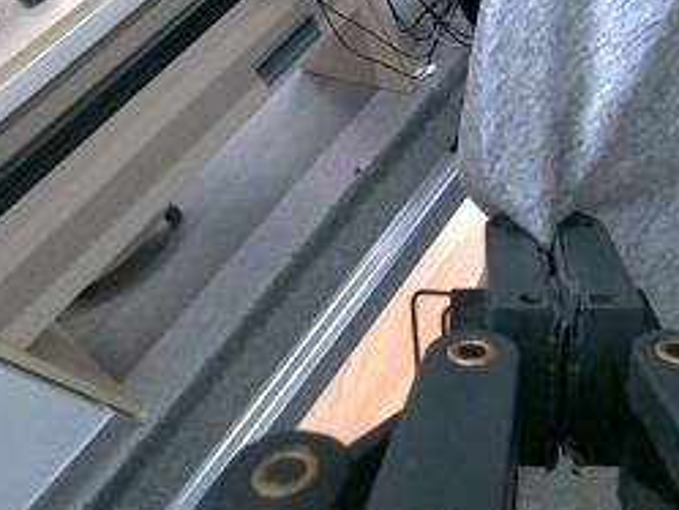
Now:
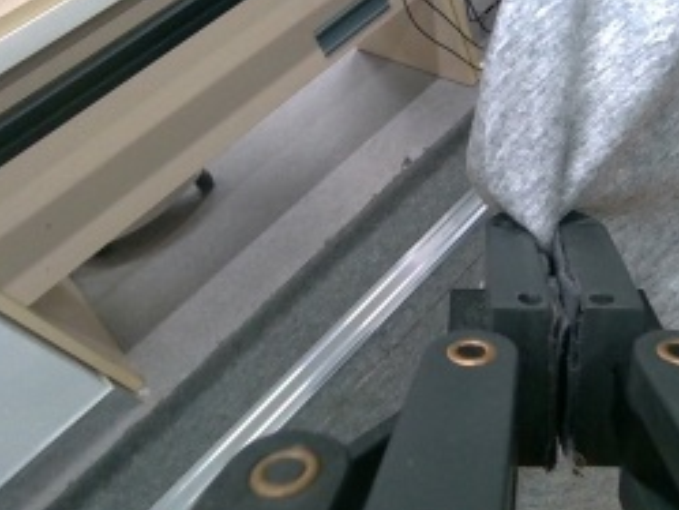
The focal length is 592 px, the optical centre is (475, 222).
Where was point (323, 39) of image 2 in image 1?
[262, 71]
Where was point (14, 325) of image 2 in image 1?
[15, 368]
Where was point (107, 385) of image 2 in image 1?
[108, 412]
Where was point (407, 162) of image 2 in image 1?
[359, 171]
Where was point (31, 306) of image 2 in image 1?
[27, 349]
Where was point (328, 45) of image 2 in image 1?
[268, 75]
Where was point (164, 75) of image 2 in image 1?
[120, 124]
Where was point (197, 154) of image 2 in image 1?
[162, 190]
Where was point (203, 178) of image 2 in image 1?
[171, 212]
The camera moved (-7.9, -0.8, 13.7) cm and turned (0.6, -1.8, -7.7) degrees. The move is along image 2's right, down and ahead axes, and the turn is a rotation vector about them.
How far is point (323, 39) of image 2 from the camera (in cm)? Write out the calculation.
Same point in image 1: (262, 71)
Lens distortion: small
With the camera's turn undone = (262, 71) rotated by (-0.6, 1.8, 7.7) degrees = (305, 54)
Disparity in x = 305 − 323 = -18 px
Pixels from centre = 305 − 475 = -170 px
Depth = (focal length × move right − pixels from centre × move ahead) / disparity = (592 × (-7.9) − (-170) × 13.7) / (-18) = (-4676.8 − (-2329)) / (-18) = -2347.8 / (-18) = 130.4 cm
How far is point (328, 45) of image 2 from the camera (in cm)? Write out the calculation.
Same point in image 1: (268, 75)
Lens distortion: small
With the camera's turn undone = (268, 75) rotated by (-0.6, 1.8, 7.7) degrees = (310, 58)
Disparity in x = 310 − 328 = -18 px
Pixels from centre = 310 − 475 = -165 px
Depth = (focal length × move right − pixels from centre × move ahead) / disparity = (592 × (-7.9) − (-165) × 13.7) / (-18) = (-4676.8 − (-2260.5)) / (-18) = -2416.3 / (-18) = 134.2 cm
